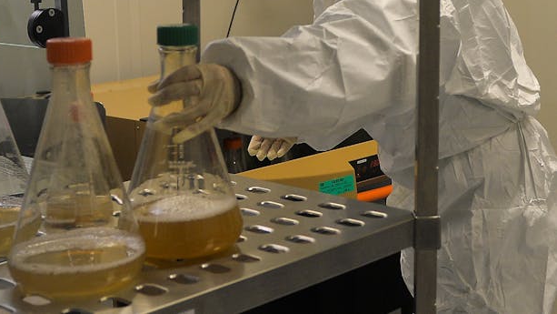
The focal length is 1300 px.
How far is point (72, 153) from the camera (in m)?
1.418
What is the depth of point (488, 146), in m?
2.335
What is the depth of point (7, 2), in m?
2.543
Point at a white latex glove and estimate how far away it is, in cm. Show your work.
Position in the image: (196, 98)
Edges: (154, 124), (237, 79)
Apparent size = √((237 - 154)² + (124 - 79)²) = 94 px
Real size ≈ 10.9 cm
Distance from the camera = focal length · real size / apparent size = 1300 · 10.9 / 94 = 150.7 cm
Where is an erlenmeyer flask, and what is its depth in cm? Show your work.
Position in the image: (74, 196)
Edges: (71, 37), (76, 296)
Apparent size = √((76 - 71)² + (296 - 37)²) = 259 px
Real size ≈ 28.0 cm
Distance from the camera = focal length · real size / apparent size = 1300 · 28.0 / 259 = 140.5 cm
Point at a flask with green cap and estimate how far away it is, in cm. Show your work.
Position in the image: (182, 175)
Edges: (169, 25), (189, 258)
Apparent size = √((189 - 169)² + (258 - 25)²) = 234 px
Real size ≈ 26.6 cm
Distance from the camera = focal length · real size / apparent size = 1300 · 26.6 / 234 = 147.8 cm
